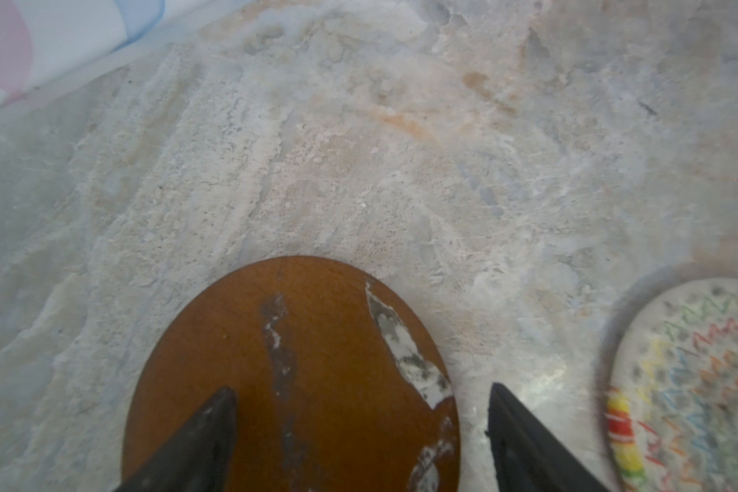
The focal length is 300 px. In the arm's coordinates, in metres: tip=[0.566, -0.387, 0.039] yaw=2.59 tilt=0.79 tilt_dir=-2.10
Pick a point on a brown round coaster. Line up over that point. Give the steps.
Brown round coaster: pixel (287, 350)
Spot straight below the gripper: (357, 398)
Offset right in the image ≈ -0.021 m
Offset up in the image ≈ 0.014 m
Image right, in the arm's axes = (cos(yaw), sin(yaw)) = (cos(2.59), sin(2.59)) = (-0.852, 0.524)
Image up, in the arm's axes = (-sin(yaw), cos(yaw)) = (-0.524, -0.852)
Move = offset right × image right + offset up × image up = -0.021 × (-0.852, 0.524) + 0.014 × (-0.524, -0.852) = (0.011, -0.023) m
Target = tip + move = (0.566, -0.387) + (0.011, -0.023) = (0.577, -0.410) m
Length of the move = √(0.011² + (-0.023)²) = 0.025 m
Lined up before the move (within 0.02 m)? 0.025 ≥ 0.02, so no
